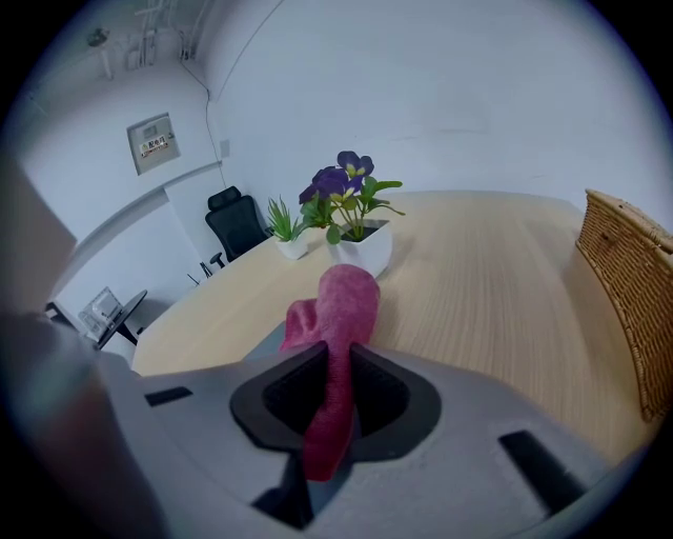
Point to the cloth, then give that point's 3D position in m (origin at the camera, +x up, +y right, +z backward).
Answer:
(335, 342), at (-0.052, -0.001, -0.098)

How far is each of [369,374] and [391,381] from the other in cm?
1.8

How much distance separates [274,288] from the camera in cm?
26.5

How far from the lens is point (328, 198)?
0.152 m

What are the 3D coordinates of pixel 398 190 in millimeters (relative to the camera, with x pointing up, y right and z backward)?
(345, 283, -662)

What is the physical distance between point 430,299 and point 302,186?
1.111 meters

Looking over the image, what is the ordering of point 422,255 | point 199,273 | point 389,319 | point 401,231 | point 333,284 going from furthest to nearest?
point 199,273, point 401,231, point 422,255, point 389,319, point 333,284

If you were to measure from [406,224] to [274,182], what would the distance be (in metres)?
1.227

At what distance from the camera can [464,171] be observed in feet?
1.490

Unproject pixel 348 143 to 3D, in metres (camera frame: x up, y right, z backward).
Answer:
(0.603, 0.059, -0.672)

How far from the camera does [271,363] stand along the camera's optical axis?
70 mm

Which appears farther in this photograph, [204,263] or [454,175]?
[204,263]

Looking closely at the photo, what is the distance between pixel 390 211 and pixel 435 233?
0.203 metres

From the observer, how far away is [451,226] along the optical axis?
278 mm

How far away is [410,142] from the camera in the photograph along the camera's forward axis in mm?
516

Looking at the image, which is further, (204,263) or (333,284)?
(204,263)

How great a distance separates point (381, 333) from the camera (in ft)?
0.479

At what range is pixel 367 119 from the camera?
549 millimetres
